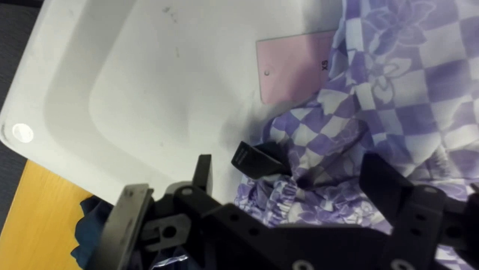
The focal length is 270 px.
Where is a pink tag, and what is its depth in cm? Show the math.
Position in the image: (293, 56)
Opposite edges: (294, 36), (302, 100)
Size in the image = √((302 − 294)² + (100 − 36)²) = 64 px
Actual size ≈ 4.0 cm
Depth = focal length × actual size / size in the image = 270 × 4.0 / 64 = 16.9 cm
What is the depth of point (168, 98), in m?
0.183
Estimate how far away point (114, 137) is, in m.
0.194
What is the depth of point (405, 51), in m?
0.128
